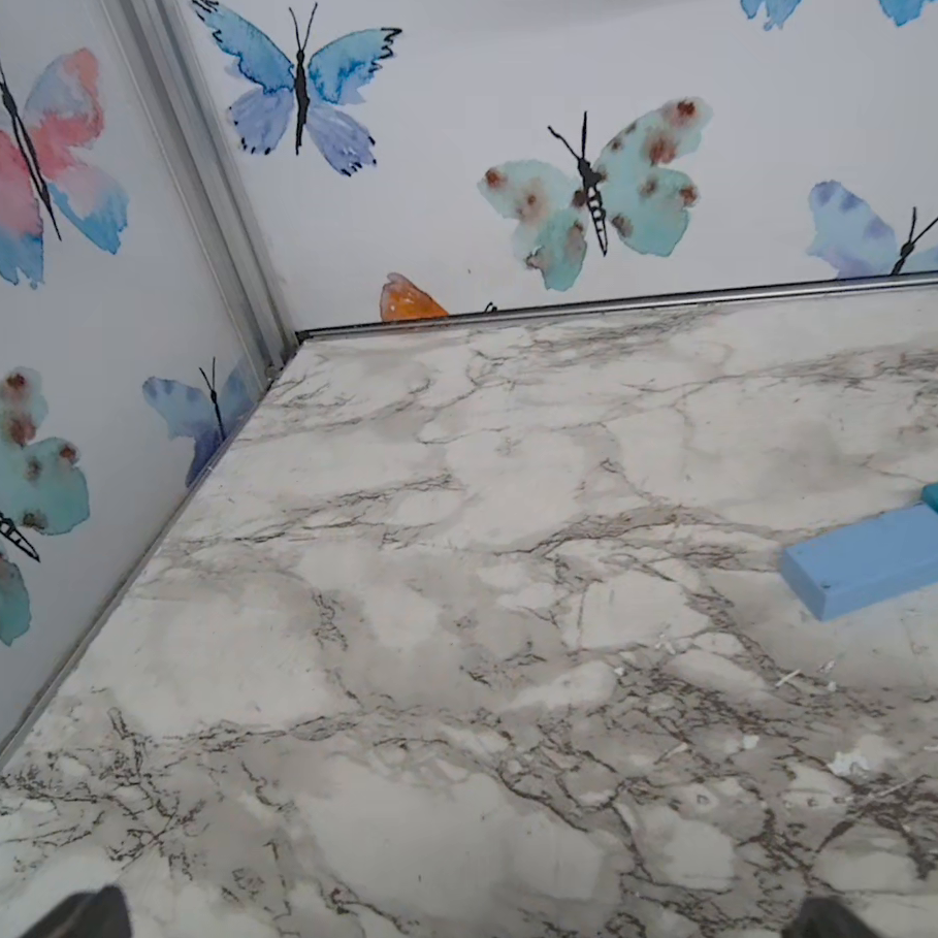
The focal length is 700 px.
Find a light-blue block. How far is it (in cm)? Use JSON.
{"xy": [897, 553], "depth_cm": 27.0}
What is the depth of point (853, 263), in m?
0.469
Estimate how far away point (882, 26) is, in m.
0.388
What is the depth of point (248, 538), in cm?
38.9
